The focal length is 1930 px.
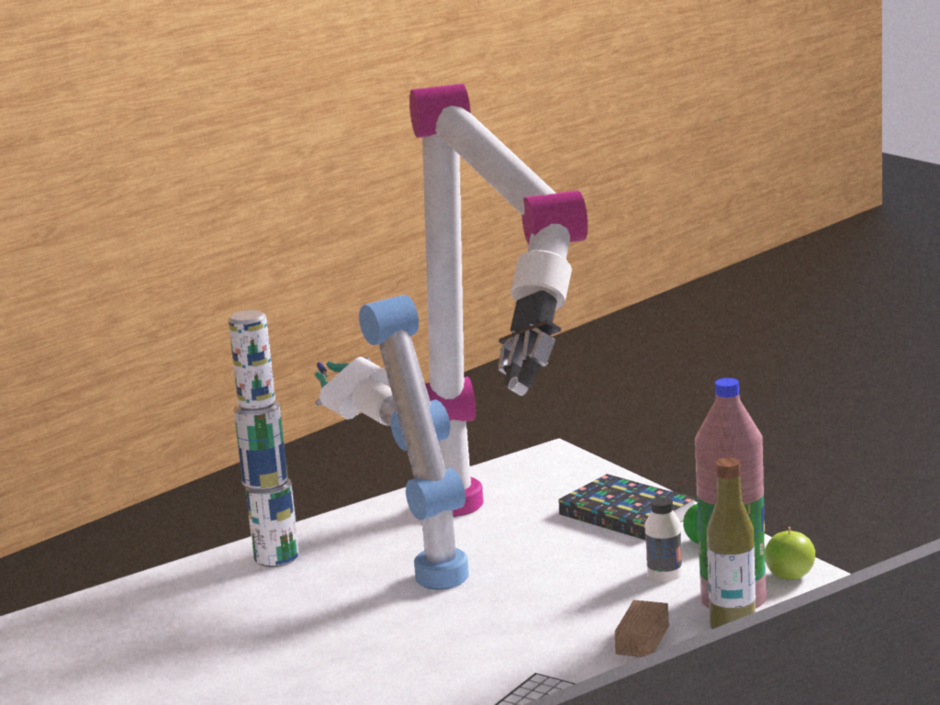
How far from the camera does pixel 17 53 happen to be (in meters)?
4.850

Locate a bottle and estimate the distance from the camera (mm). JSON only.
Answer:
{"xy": [663, 542], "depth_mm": 2650}

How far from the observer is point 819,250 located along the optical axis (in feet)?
23.675

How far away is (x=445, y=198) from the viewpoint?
2.700 metres

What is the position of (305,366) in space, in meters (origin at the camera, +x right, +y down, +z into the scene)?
(-0.489, 0.042, 5.727)

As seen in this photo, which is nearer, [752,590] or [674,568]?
[752,590]

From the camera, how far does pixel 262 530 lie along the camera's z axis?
278.3 cm

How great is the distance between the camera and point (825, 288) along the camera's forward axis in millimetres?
6770

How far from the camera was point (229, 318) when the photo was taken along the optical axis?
2.697 m

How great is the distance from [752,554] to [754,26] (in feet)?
15.540

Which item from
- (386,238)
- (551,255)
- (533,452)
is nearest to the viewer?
(551,255)

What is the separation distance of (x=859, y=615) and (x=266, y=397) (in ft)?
3.381

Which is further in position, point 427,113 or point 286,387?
point 286,387

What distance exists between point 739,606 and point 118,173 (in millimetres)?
3039

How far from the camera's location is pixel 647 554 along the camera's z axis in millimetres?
2675

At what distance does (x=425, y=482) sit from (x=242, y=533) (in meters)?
2.547

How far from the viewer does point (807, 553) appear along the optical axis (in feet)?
8.594

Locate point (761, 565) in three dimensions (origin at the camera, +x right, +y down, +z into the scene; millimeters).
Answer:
(387, 283, 2565)
